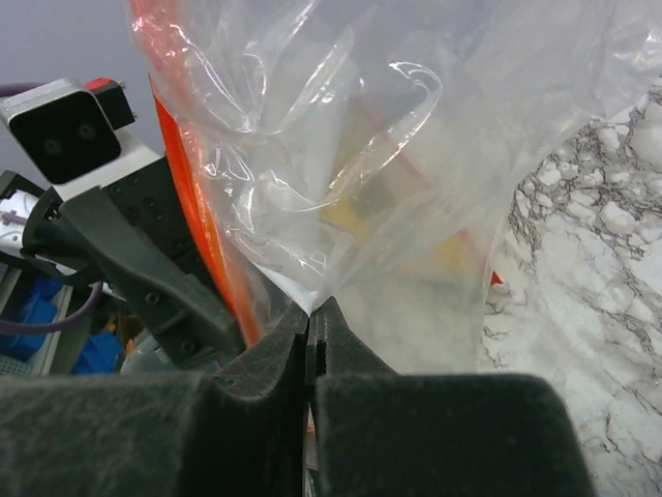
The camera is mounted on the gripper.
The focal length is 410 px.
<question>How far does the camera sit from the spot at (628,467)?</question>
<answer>11.8 inches</answer>
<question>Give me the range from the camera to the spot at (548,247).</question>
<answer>16.5 inches</answer>
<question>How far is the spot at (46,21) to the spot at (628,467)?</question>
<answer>40.2 inches</answer>
